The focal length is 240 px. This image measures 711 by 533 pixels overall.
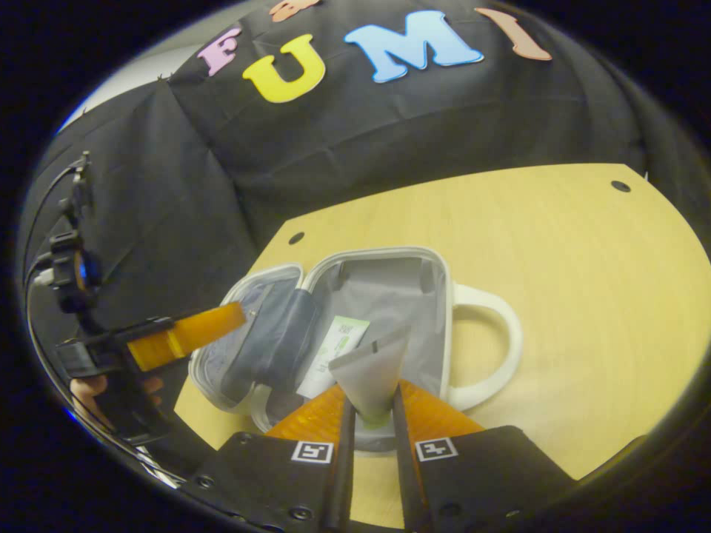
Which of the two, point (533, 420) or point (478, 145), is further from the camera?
point (478, 145)

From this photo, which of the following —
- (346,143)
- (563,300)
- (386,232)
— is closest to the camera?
(563,300)

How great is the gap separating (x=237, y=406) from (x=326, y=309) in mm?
194

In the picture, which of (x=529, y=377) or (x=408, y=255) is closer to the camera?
(x=529, y=377)

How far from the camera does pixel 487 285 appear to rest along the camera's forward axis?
0.964 ft

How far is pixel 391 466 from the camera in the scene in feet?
0.54

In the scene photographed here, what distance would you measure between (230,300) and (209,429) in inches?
10.55

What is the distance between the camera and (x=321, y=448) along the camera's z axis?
64 mm

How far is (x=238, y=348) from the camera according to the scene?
0.913 ft

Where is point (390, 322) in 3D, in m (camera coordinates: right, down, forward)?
(0.044, 0.078, 0.296)

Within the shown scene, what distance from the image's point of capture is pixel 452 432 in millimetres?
71

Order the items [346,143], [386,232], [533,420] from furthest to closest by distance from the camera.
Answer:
[346,143] > [386,232] > [533,420]

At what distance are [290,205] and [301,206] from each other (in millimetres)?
42

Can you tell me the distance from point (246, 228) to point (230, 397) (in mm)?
806

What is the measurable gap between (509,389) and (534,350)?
0.06m

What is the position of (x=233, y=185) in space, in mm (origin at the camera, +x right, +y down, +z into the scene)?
(-477, -373, 830)

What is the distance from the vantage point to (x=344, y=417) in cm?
9.3

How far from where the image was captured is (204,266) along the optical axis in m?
0.77

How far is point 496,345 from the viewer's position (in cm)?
22.7

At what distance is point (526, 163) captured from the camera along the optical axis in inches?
20.89

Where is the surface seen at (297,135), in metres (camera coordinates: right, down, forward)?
(-0.185, -0.473, 0.656)

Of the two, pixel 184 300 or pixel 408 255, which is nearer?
pixel 408 255

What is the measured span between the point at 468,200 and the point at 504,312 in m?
0.32
